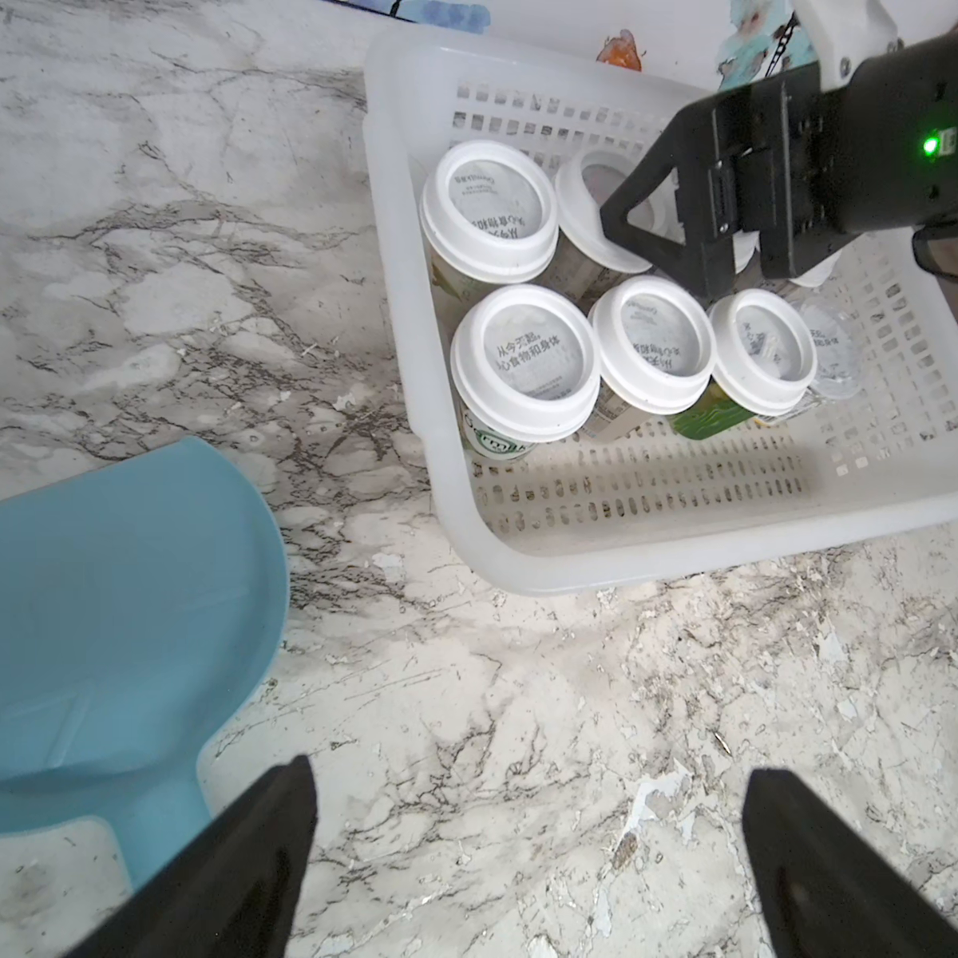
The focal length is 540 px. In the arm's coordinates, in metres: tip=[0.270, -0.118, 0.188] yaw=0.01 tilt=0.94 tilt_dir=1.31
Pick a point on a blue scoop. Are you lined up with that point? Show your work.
Blue scoop: pixel (54, 636)
Spot straight below the gripper: (393, 764)
Error right in the image ≈ -0.142 m
Error up in the image ≈ 0.045 m
Image right, in the arm's axes = (cos(yaw), sin(yaw)) = (cos(0.01), sin(0.01)) = (1.000, 0.010)
Image up, in the arm's axes = (-sin(yaw), cos(yaw)) = (-0.010, 1.000)
Move = error right × image right + error up × image up = -0.142 × (1.000, 0.010) + 0.045 × (-0.010, 1.000) = (-0.142, 0.044) m
New position = tip + move = (0.270, -0.118) + (-0.142, 0.044) = (0.128, -0.074) m
Distance to move = √((-0.142)² + 0.044²) = 0.149 m
Lined up (within 0.02 m)? 0.149 ≥ 0.02, so no
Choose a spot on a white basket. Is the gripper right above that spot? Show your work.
White basket: pixel (656, 504)
Spot straight below the gripper: (393, 764)
Error right in the image ≈ 0.151 m
Error up in the image ≈ 0.139 m
Image right, in the arm's axes = (cos(yaw), sin(yaw)) = (cos(0.01), sin(0.01)) = (1.000, 0.010)
Image up, in the arm's axes = (-sin(yaw), cos(yaw)) = (-0.010, 1.000)
Move = error right × image right + error up × image up = 0.151 × (1.000, 0.010) + 0.139 × (-0.010, 1.000) = (0.150, 0.141) m
New position = tip + move = (0.270, -0.118) + (0.150, 0.141) = (0.420, 0.023) m
Distance to move = √(0.150² + 0.141²) = 0.206 m
Lined up (within 0.02 m)? 0.206 ≥ 0.02, so no
